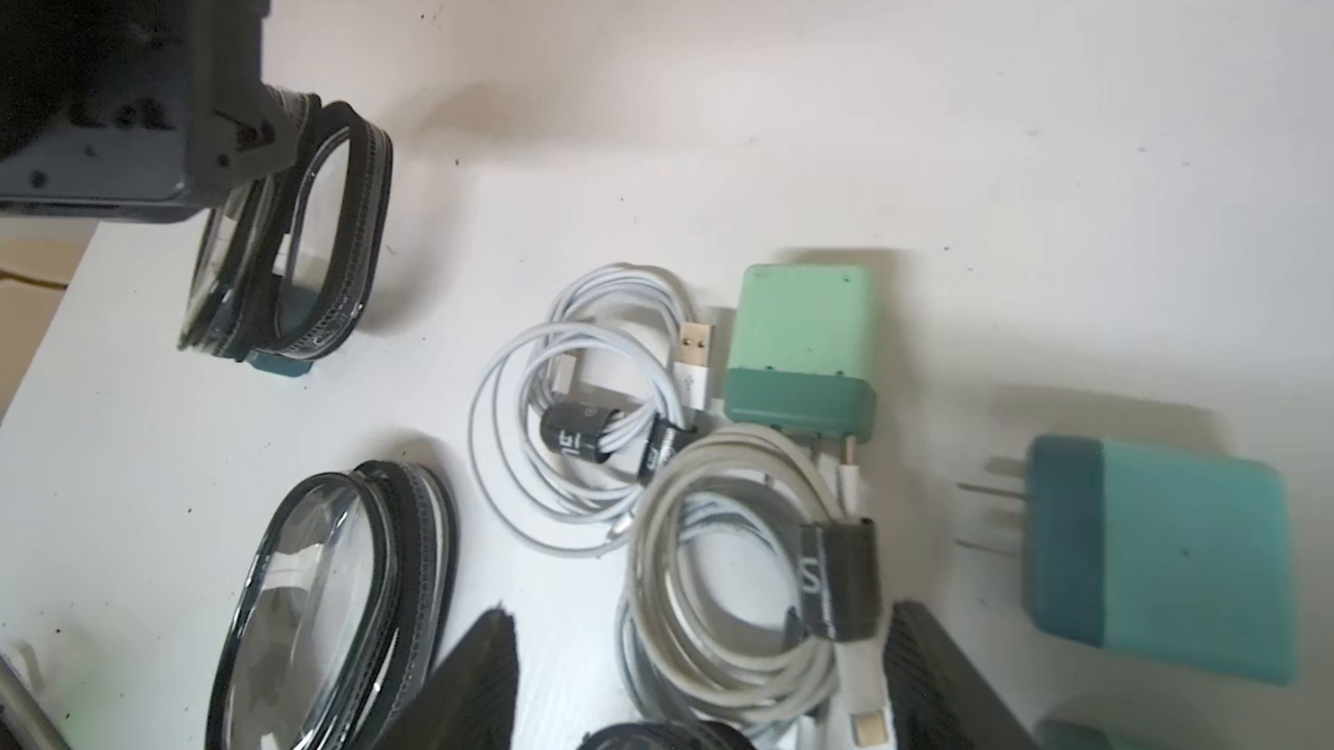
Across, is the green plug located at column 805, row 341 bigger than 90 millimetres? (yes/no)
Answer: No.
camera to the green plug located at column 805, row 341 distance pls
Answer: 6.7 inches.
